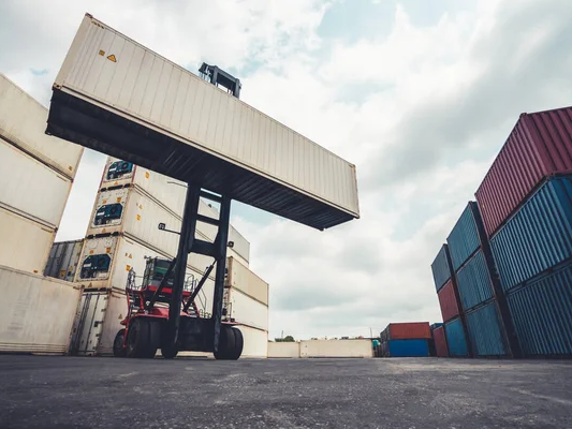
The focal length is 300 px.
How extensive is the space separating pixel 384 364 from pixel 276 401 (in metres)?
6.21

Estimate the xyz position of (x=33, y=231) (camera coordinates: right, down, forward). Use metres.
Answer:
(-8.63, 0.56, 9.75)

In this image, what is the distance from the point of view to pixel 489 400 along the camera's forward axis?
2274 millimetres

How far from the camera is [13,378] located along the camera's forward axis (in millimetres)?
2774

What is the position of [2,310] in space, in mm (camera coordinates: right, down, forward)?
(-8094, 2731, 8109)

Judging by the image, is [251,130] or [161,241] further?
[161,241]

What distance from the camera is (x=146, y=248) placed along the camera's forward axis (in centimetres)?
1315

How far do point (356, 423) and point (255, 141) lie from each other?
9517 mm

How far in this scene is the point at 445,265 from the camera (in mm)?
19332

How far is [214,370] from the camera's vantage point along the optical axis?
4.60m

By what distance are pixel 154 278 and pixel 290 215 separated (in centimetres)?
577

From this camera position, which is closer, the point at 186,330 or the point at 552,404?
the point at 552,404

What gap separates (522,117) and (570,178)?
257cm

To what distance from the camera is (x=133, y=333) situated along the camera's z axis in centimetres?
838

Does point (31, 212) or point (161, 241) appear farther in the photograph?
point (161, 241)

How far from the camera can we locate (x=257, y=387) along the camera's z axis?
2876 mm

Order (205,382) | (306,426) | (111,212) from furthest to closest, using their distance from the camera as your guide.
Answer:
(111,212) > (205,382) > (306,426)

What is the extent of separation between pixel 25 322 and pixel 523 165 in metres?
16.4

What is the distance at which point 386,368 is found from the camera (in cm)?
565

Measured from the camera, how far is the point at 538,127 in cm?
968

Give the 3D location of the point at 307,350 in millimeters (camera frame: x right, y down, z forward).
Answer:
(2923, 19319, 42500)

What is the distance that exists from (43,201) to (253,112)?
320 inches

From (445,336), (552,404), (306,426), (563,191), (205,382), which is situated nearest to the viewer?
(306,426)
